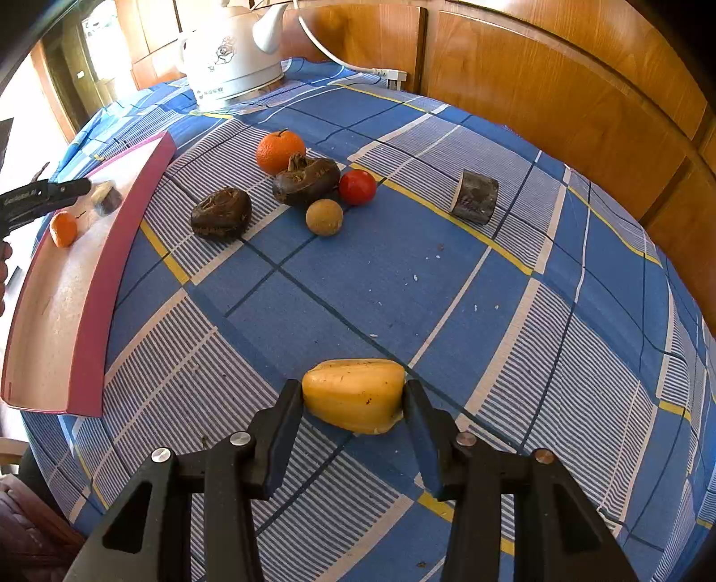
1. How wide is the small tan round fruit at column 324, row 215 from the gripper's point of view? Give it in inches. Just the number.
0.9
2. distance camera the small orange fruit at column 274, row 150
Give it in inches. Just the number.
6.8
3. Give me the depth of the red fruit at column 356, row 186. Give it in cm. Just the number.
17.0
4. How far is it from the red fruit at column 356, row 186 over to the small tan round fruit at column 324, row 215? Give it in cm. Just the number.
3.3
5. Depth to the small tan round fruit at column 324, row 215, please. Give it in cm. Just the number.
16.0
